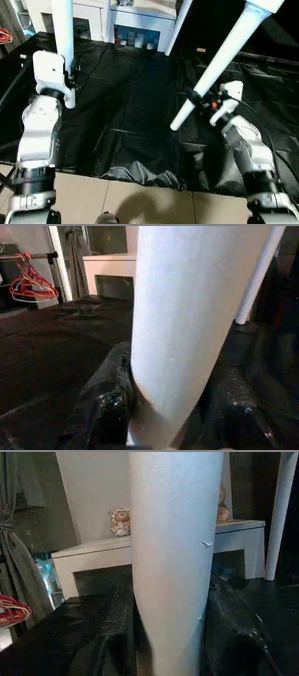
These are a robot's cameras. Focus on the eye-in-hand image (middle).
Depth estimate for the leg at (187, 310), please. (Unit: m) A rough figure will do. Number only. -> 0.06
How far does the surface at (203, 264) sit from the surface at (196, 293), in m? A rough figure will do. Number only. -> 0.01
Where along the depth axis is the surface at (196, 293), counting from the camera, in m? A rough figure will do. Number only. -> 0.06
